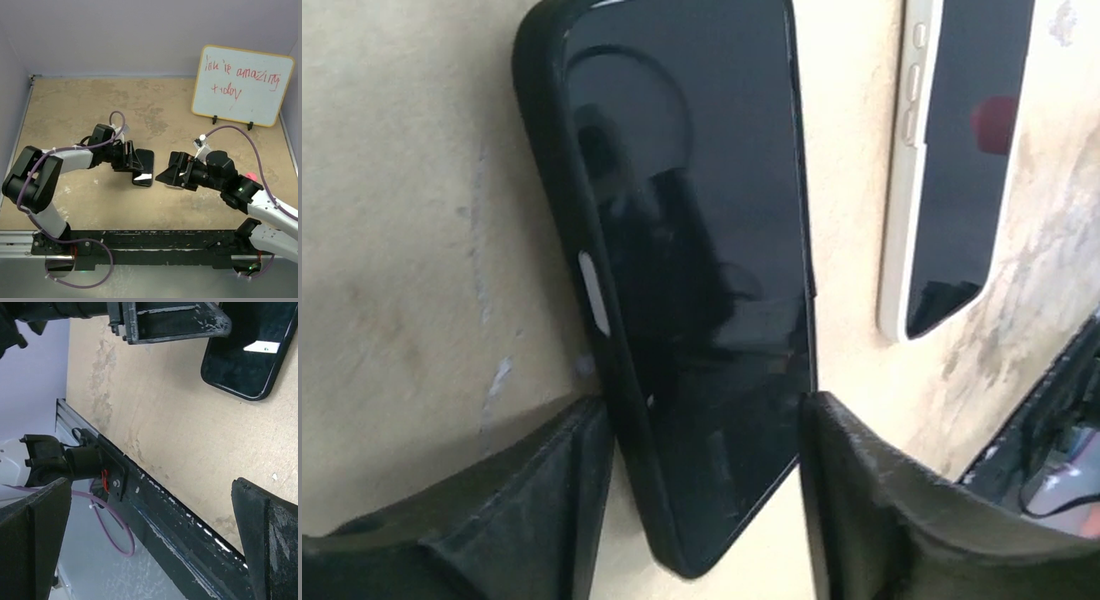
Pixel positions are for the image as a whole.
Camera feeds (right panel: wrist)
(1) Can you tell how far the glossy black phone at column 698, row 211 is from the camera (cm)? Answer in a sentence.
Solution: From the viewpoint of this photo, the glossy black phone at column 698, row 211 is 13.5 centimeters away.
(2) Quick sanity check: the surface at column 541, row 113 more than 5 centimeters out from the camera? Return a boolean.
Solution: True
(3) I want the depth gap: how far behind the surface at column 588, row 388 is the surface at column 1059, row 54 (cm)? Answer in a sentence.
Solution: Along the optical axis, the surface at column 1059, row 54 is offset behind the surface at column 588, row 388 by 12.1 centimeters.
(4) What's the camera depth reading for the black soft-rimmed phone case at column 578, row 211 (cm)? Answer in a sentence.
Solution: Along the camera's viewing axis, the black soft-rimmed phone case at column 578, row 211 is 11.8 centimeters out.
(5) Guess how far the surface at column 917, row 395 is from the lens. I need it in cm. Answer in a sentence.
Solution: From the lens, the surface at column 917, row 395 is about 28.4 centimeters away.
